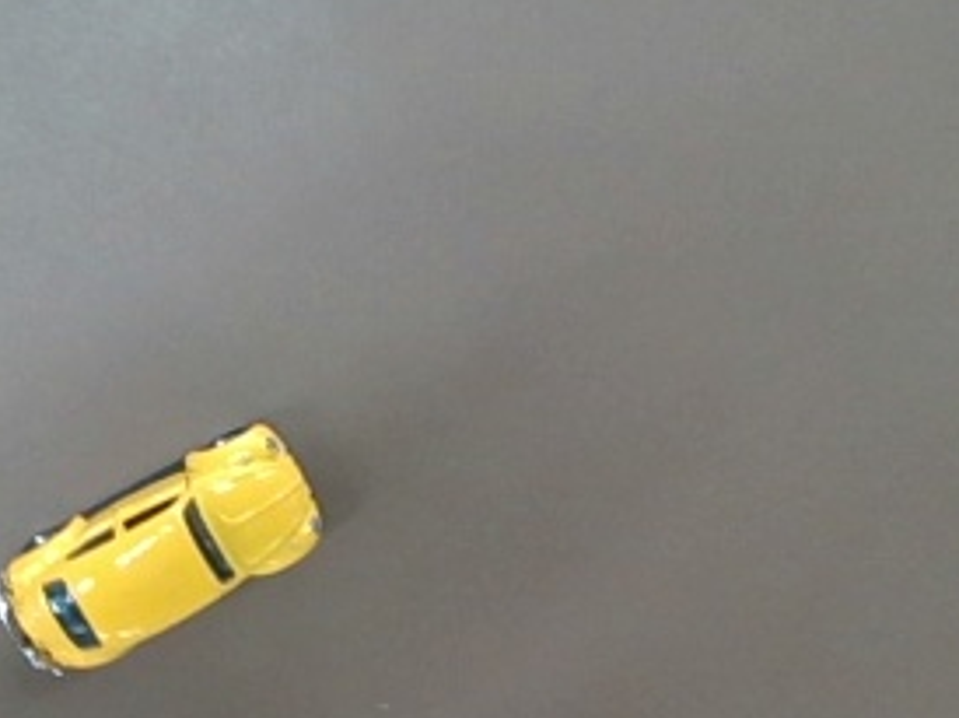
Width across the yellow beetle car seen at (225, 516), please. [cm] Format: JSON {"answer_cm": 4.6}
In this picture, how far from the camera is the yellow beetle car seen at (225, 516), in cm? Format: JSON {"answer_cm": 44.1}
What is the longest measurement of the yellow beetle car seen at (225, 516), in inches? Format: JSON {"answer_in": 4.3}
